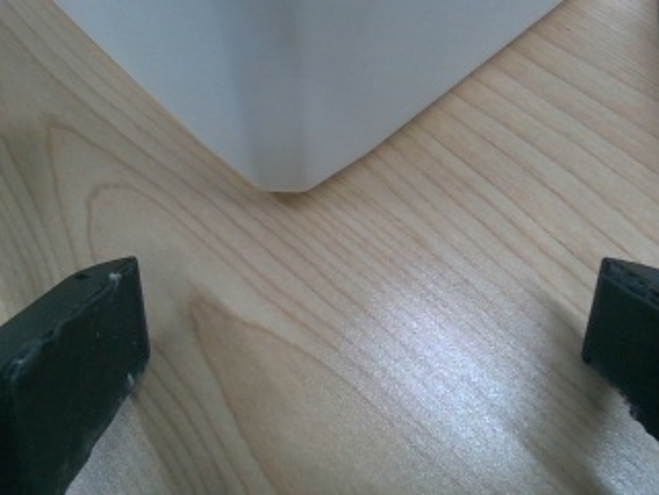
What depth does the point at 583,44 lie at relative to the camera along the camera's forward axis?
0.141 metres

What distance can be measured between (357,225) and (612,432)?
70mm

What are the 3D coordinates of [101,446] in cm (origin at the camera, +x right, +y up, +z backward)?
(-4.6, -4.0, -8.9)

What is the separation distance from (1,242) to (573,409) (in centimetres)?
13.7

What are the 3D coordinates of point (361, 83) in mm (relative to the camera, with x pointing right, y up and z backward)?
(6, 31, -84)

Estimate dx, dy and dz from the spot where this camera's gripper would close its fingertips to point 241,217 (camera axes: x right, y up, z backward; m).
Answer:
(-0.030, 0.014, 0.000)

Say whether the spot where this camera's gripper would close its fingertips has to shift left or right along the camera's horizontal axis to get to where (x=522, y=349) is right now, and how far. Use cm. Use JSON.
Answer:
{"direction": "right", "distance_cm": 3.5}

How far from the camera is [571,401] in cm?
9.4

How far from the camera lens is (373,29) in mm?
75

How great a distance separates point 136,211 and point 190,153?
0.021 m

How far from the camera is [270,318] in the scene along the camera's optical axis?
0.332 feet

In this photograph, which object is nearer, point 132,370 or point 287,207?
point 132,370

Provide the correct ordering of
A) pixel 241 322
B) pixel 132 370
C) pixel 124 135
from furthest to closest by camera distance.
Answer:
pixel 124 135 > pixel 241 322 > pixel 132 370

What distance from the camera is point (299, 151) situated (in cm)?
9.3

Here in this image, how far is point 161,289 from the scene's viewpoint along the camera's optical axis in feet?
0.342

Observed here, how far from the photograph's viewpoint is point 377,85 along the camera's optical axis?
0.089m

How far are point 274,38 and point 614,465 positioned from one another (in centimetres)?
10.0

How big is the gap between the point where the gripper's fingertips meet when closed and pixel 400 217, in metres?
0.017

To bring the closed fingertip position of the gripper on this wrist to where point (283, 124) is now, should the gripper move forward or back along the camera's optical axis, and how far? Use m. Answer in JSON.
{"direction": "back", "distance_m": 0.026}

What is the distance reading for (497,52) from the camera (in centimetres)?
13.7

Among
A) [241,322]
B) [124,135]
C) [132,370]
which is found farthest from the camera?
[124,135]

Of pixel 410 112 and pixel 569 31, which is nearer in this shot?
pixel 410 112

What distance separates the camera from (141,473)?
0.286 ft

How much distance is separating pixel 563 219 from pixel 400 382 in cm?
5.9

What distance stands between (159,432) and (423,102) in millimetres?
100

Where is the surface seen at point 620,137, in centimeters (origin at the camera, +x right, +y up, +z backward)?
(8.1, 3.1, -12.5)

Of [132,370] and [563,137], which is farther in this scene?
[563,137]
